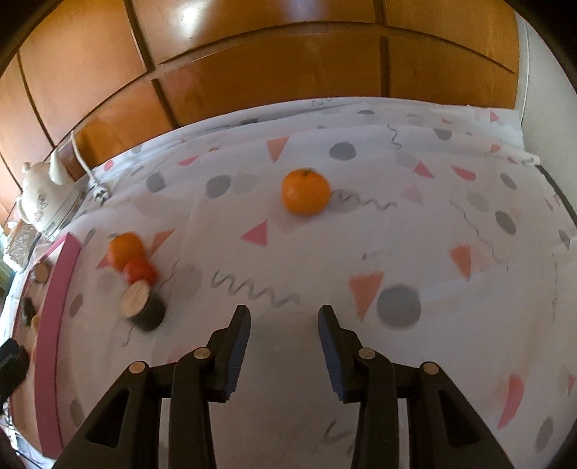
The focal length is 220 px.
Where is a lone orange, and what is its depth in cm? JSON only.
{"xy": [305, 192], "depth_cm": 16.5}
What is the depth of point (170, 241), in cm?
19.2
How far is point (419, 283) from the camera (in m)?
0.127
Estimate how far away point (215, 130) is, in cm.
32.4
